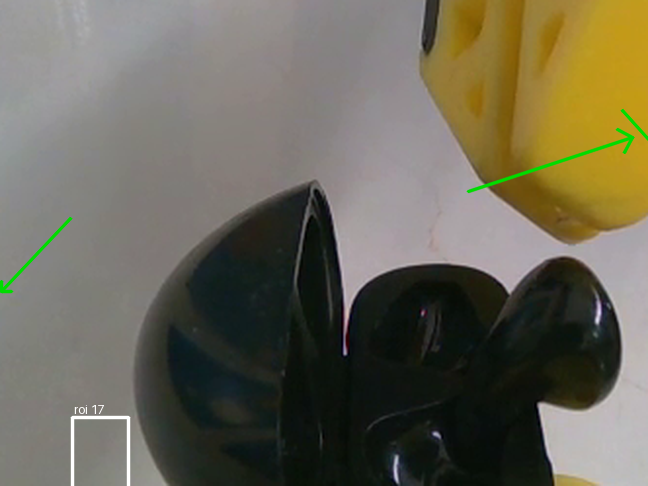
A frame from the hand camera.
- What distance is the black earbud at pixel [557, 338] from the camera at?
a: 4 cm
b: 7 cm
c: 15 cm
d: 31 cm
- b
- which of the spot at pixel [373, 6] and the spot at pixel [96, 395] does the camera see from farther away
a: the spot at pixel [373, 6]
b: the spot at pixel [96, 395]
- a
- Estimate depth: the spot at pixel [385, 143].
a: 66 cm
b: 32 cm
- b
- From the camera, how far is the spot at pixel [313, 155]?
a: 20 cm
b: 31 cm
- b
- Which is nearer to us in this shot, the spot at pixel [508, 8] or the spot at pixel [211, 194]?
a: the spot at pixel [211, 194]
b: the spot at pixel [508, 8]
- b
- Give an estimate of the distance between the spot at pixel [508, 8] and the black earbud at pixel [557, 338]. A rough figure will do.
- 4 cm
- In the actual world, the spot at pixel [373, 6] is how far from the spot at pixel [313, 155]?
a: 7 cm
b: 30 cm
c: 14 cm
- c
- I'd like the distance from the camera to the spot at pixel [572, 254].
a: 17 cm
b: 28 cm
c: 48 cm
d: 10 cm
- b
